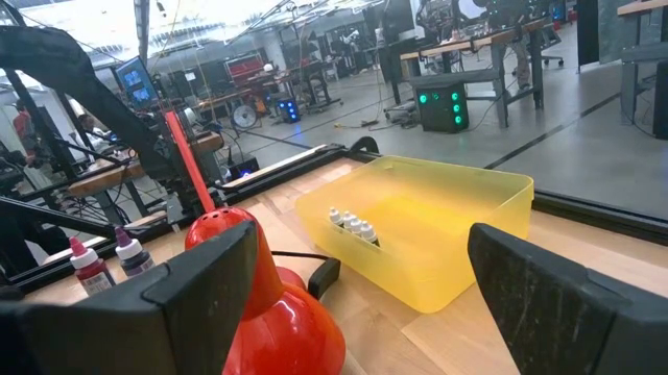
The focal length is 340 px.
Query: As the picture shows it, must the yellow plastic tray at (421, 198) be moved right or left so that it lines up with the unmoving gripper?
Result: Left
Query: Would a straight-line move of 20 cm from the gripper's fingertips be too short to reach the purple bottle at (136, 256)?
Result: Yes
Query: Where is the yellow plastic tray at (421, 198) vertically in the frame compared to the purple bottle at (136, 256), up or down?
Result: Up
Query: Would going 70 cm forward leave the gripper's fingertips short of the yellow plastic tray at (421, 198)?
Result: No
